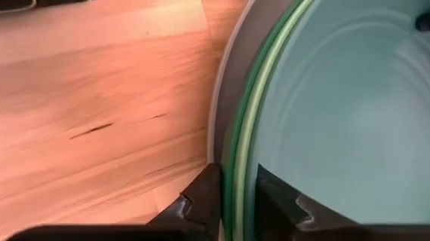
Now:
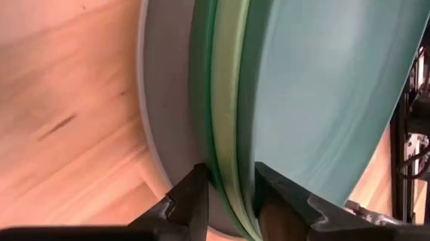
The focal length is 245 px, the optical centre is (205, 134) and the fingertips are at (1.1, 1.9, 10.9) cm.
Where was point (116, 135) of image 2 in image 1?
[146, 152]
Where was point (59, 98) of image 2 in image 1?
[104, 104]
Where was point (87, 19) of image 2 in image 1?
[148, 43]
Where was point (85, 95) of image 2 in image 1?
[128, 107]
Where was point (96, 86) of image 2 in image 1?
[140, 102]
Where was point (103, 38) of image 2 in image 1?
[159, 62]
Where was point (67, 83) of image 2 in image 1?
[115, 93]
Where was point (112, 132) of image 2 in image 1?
[143, 148]
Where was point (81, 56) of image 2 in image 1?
[135, 73]
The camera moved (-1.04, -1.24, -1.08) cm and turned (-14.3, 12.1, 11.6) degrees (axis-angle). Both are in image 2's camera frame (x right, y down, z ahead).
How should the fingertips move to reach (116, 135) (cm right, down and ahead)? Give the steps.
Match in image 1: (146, 152)
Lens distortion: small
Without the rotation = (146, 152) rotated by (14.3, -12.1, -11.6) degrees = (86, 108)
Disparity in x = 86 - 116 = -30 px
Pixels from centre = 86 - 205 = -119 px
Depth = (focal length * move right - pixels from centre * move ahead) / disparity = (245 * (-1.04) - (-119) * (-1.08)) / (-30) = (-254.8 - 128.52) / (-30) = -383.32 / (-30) = 12.8 cm
Right of the camera = (x - centre x) * depth / focal length = (116 - 205) * 12.8 / 245 = -4.6 cm
Down from the camera = (y - centre y) * depth / focal length = (135 - 134) * 12.8 / 245 = 0.1 cm
Offset = (right, down, depth) - fingertips = (-4.6, 0.1, 12.8) - (1.1, 1.9, 10.9) = (-5.7, -1.8, 1.9) cm
Between the fingers? no
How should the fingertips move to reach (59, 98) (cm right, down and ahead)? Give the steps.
Match in image 1: (104, 104)
Lens distortion: small
Without the rotation = (104, 104) rotated by (14.3, -12.1, -11.6) degrees = (16, 62)
Disparity in x = 16 - 59 = -43 px
Pixels from centre = 16 - 205 = -189 px
Depth = (focal length * move right - pixels from centre * move ahead) / disparity = (245 * (-1.04) - (-189) * (-1.08)) / (-43) = (-254.8 - 204.12) / (-43) = -458.92 / (-43) = 10.7 cm
Right of the camera = (x - centre x) * depth / focal length = (59 - 205) * 10.7 / 245 = -6.4 cm
Down from the camera = (y - centre y) * depth / focal length = (98 - 134) * 10.7 / 245 = -1.6 cm
Offset = (right, down, depth) - fingertips = (-6.4, -1.6, 10.7) - (1.1, 1.9, 10.9) = (-7.5, -3.5, -0.2) cm
Between the fingers? no
